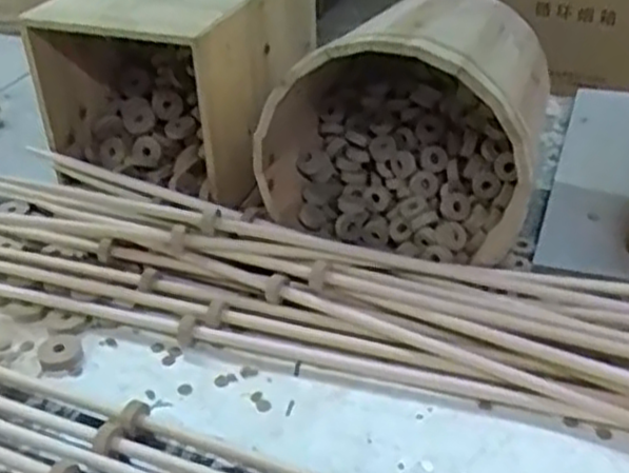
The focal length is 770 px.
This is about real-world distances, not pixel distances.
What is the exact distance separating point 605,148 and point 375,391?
0.428 m

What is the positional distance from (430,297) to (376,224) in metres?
0.104

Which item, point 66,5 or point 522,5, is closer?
point 66,5

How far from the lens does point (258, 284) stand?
0.649m

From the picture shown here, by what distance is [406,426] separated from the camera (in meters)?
0.566

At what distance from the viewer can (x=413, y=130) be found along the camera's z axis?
0.709 meters

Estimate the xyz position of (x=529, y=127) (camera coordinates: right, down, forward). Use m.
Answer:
(0.165, -0.083, 0.594)

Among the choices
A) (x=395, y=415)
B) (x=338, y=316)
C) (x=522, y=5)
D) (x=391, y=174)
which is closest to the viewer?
(x=395, y=415)

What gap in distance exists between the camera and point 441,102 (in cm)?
70.9

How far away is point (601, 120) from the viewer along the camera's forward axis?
88.7 centimetres

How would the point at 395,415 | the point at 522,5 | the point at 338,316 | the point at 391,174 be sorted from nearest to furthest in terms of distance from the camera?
the point at 395,415
the point at 338,316
the point at 391,174
the point at 522,5

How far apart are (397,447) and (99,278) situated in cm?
31.5

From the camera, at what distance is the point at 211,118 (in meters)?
0.712

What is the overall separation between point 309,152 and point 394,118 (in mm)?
86

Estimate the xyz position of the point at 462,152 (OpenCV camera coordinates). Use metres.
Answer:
(0.133, -0.076, 0.700)

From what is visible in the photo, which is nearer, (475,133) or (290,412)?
(290,412)

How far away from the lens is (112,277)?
694 millimetres

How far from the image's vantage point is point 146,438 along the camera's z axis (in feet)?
1.855

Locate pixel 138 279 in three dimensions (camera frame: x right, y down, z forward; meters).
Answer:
(-0.156, 0.038, 0.684)

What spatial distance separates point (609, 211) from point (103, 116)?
546mm

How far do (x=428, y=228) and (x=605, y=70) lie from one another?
5.575 ft

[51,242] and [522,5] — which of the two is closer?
[51,242]

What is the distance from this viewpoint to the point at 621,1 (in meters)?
2.021
